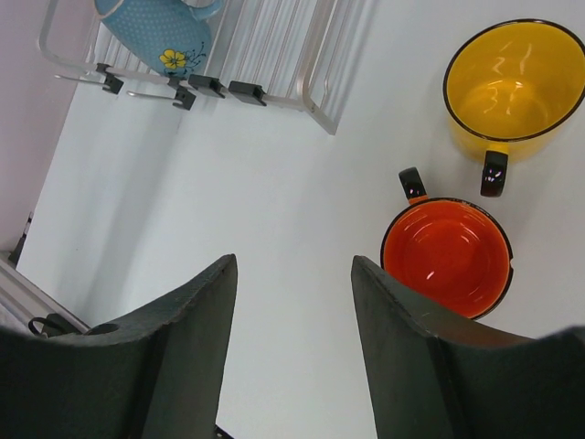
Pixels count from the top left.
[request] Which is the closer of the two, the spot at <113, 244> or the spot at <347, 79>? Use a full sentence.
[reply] Looking at the spot at <113, 244> and the spot at <347, 79>, the camera sits closer to the spot at <347, 79>.
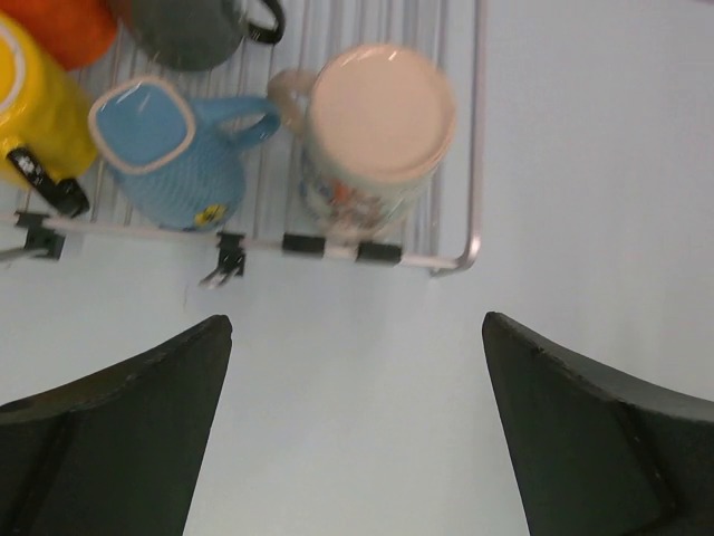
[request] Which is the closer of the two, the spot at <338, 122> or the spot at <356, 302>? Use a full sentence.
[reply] Looking at the spot at <338, 122> and the spot at <356, 302>, the camera sits closer to the spot at <338, 122>.
